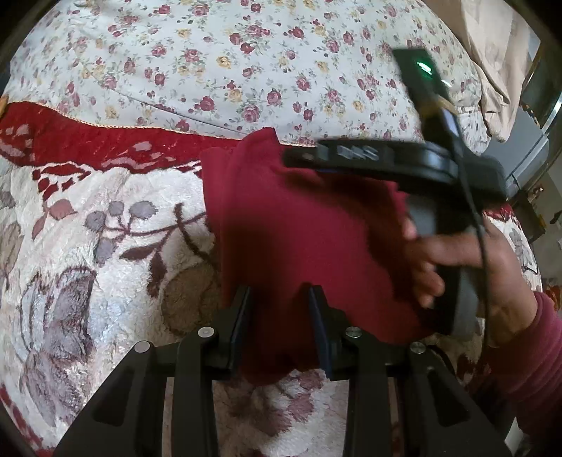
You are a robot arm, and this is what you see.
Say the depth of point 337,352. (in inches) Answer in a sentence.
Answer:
The camera sees point 337,352 at a depth of 2.7 inches.
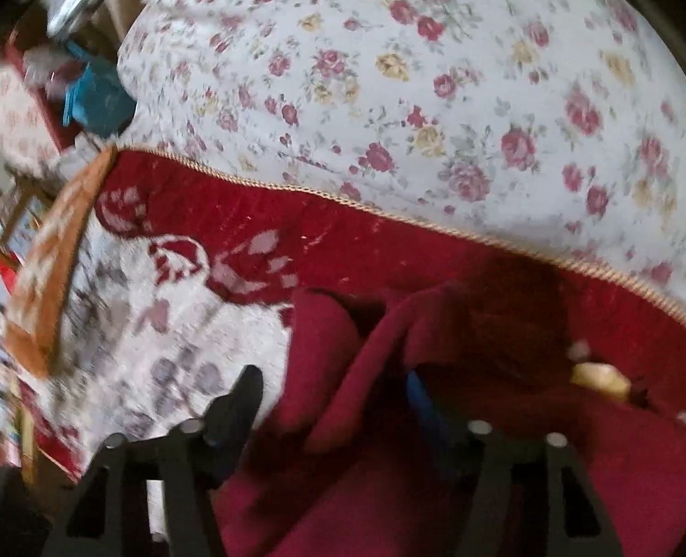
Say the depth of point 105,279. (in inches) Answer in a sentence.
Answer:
The camera sees point 105,279 at a depth of 10.6 inches.
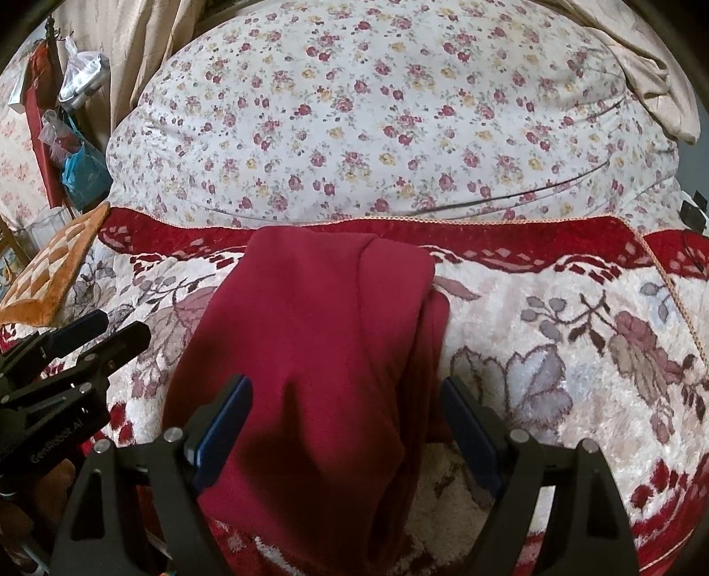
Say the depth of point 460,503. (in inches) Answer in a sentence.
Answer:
The camera sees point 460,503 at a depth of 5.1 inches.
